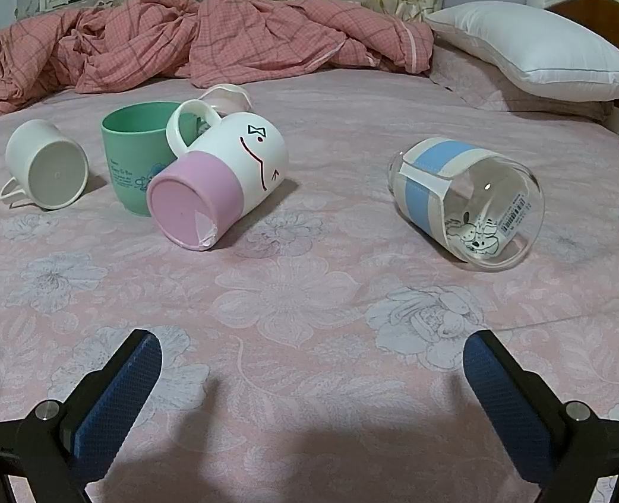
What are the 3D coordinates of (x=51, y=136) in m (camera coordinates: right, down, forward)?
(-0.260, -0.110, 0.285)

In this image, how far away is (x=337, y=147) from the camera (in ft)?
1.459

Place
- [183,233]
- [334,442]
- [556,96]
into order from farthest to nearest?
[556,96], [183,233], [334,442]

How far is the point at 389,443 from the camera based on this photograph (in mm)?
130

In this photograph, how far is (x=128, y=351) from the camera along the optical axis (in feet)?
0.299

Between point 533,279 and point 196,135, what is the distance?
0.304m

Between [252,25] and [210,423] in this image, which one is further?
[252,25]

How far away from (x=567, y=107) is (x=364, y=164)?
0.667 m

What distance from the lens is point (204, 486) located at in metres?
0.112

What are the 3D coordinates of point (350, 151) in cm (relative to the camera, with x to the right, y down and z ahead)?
(5.0, -12.3, 43.7)

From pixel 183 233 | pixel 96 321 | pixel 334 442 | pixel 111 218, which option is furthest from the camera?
pixel 111 218

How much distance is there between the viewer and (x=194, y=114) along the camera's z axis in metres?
0.300

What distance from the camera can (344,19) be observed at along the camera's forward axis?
3.002 feet

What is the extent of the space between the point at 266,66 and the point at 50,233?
0.775 m

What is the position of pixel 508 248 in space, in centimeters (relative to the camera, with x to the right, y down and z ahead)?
(14.2, 0.0, 23.2)

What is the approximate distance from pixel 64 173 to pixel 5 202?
9.6 cm

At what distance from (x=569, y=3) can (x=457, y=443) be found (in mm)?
1370

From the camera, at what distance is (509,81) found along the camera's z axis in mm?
681

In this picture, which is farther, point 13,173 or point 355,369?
point 13,173

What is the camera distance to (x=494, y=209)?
219mm

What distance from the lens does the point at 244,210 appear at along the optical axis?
0.263 meters

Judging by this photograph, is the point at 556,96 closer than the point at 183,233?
No

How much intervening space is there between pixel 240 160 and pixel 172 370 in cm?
15.8
